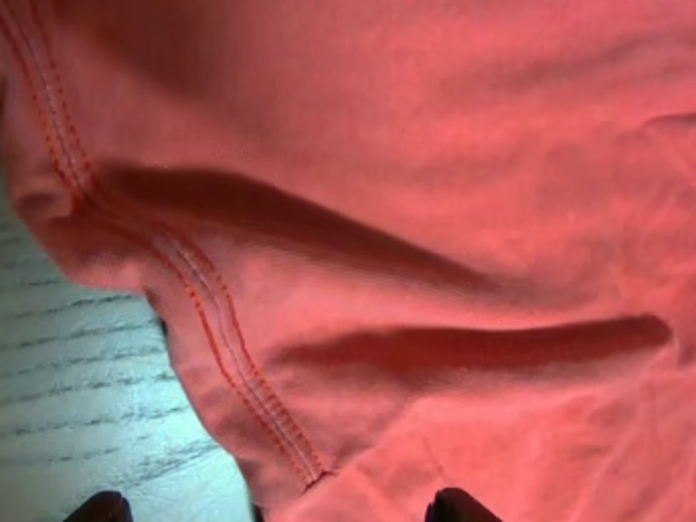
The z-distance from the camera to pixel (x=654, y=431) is 24.0 cm.
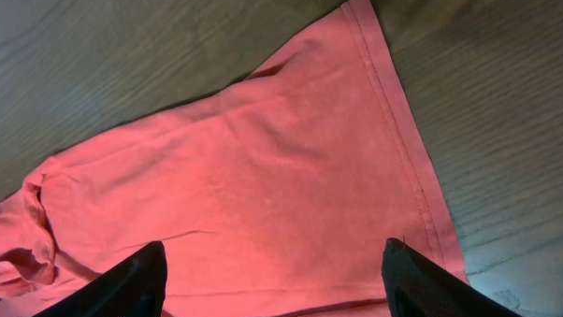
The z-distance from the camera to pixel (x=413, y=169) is 22.0 cm.
